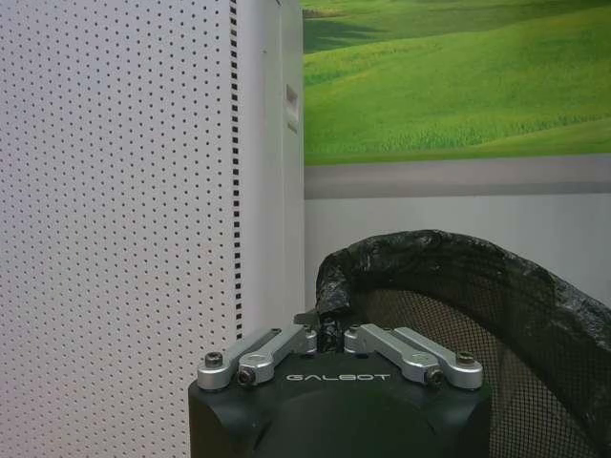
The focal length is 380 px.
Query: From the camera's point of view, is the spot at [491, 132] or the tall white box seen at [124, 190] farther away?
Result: the spot at [491, 132]
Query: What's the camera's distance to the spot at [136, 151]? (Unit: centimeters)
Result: 51.6 centimeters
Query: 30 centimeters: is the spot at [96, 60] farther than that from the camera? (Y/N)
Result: Y
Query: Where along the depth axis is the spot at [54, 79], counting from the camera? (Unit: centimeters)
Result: 54.0 centimeters
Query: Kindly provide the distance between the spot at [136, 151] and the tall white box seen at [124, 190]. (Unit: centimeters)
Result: 5.7 centimeters
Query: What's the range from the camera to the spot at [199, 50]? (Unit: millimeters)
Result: 486 millimeters
